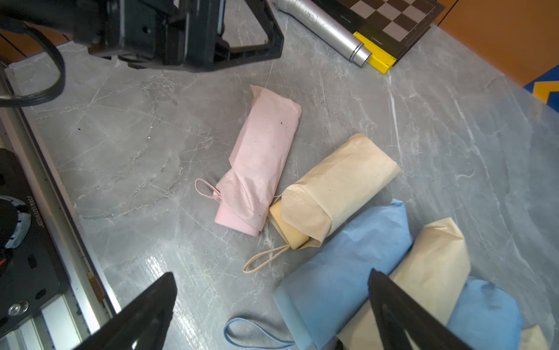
### Where does the silver microphone lie vertically with respect to the gripper's line of approach, according to the wrist camera?
1: down: 16 cm
2: up: 16 cm
2

### The silver microphone left of the gripper?
1: Yes
2: No
2

### After going 20 cm forward, am I still short of the silver microphone?
1: No
2: Yes
2

